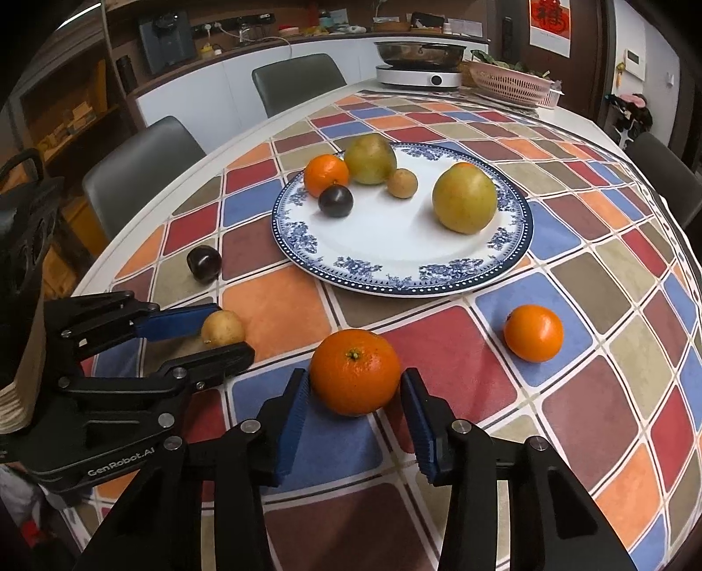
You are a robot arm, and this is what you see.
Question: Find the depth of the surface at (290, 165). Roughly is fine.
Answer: Depth: 29 centimeters.

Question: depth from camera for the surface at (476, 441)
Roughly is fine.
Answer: Around 7 centimeters.

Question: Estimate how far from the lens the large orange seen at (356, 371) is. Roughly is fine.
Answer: I'd estimate 10 centimeters.

